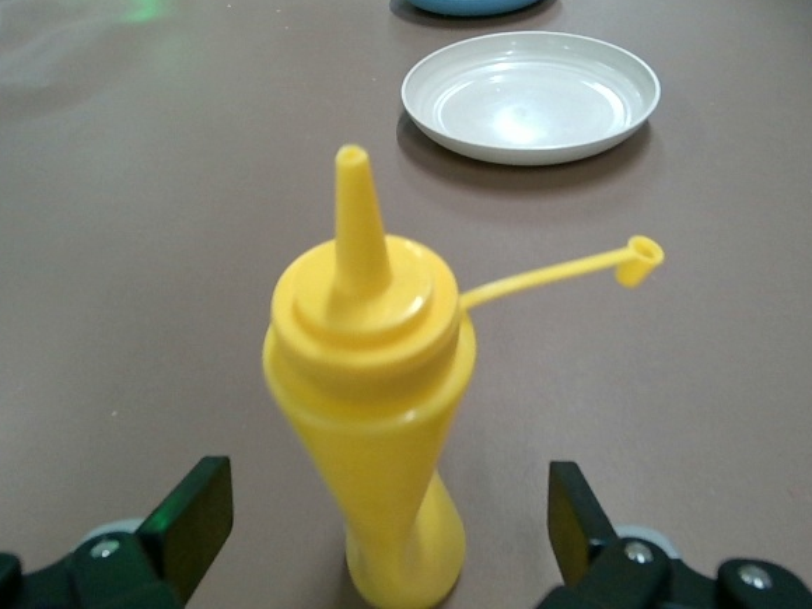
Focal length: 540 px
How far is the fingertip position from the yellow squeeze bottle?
Roughly 0.081m

